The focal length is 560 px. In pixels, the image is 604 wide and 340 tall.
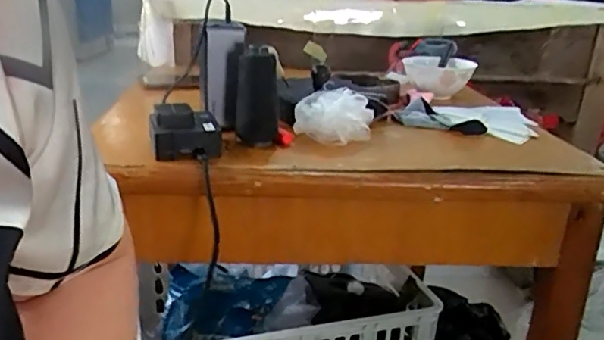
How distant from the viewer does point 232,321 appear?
34.25 inches

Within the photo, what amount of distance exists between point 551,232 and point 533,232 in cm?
2.0

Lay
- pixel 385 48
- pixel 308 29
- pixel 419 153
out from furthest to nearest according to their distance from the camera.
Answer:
pixel 385 48
pixel 308 29
pixel 419 153

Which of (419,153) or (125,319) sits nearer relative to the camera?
(125,319)

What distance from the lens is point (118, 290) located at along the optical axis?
35.9 centimetres

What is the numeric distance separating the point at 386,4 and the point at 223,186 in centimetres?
79.0

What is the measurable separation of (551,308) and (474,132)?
24.2cm

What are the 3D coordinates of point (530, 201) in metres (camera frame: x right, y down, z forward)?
(0.241, 0.033, 0.590)

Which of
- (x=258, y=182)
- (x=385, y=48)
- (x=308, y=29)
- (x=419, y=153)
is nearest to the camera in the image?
(x=258, y=182)

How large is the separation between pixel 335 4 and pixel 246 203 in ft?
2.429

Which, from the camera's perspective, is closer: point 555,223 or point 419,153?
point 555,223

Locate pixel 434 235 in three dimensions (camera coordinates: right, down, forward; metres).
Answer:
(0.148, 0.073, 0.623)

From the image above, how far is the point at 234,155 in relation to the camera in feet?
2.048

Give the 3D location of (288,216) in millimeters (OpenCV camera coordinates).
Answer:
(-15, 50, 607)

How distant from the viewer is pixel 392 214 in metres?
0.615

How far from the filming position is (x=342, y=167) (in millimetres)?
593

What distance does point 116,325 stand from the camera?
346 mm

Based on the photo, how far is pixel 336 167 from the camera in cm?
59.2

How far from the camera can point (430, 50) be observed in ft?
3.487

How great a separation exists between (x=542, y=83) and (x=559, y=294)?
674 mm

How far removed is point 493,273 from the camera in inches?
57.31

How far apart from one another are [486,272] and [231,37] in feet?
3.533

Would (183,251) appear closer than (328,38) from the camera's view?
Yes
